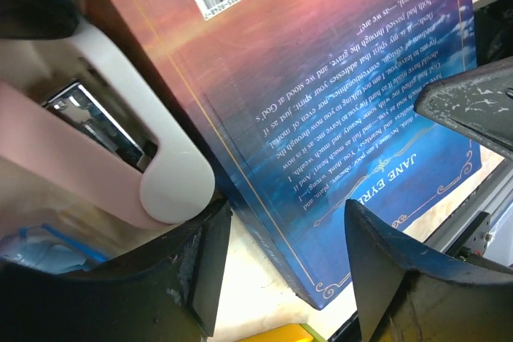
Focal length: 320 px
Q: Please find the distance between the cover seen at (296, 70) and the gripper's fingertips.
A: The cover seen at (296, 70) lies roughly 6.3 centimeters from the fingertips.
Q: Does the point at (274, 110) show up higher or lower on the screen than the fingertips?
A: In the 2D image, the point at (274, 110) appears higher than the fingertips.
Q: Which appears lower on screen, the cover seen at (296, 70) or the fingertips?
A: In the image, the fingertips appear lower than the cover seen at (296, 70).
